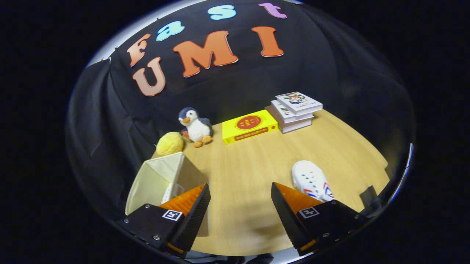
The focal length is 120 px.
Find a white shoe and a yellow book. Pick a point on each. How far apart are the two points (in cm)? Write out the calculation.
White shoe: pixel (310, 183), depth ≈ 23.7 cm
Yellow book: pixel (257, 123), depth ≈ 57.8 cm
Gap in the image plane ≈ 22.6 cm
Depth gap = 57.8 - 23.7 = 34.1 cm
Total distance = sqrt(gap in the image plane^2 + depth gap^2) = sqrt(22.6^2 + 34.1^2) = 40.9 cm
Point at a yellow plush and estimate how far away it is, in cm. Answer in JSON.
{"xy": [170, 143], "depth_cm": 55.2}
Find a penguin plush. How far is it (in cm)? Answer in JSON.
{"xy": [198, 125], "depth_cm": 58.0}
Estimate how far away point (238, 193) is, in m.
0.327
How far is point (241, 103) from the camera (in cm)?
79.9
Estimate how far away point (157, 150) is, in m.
0.560
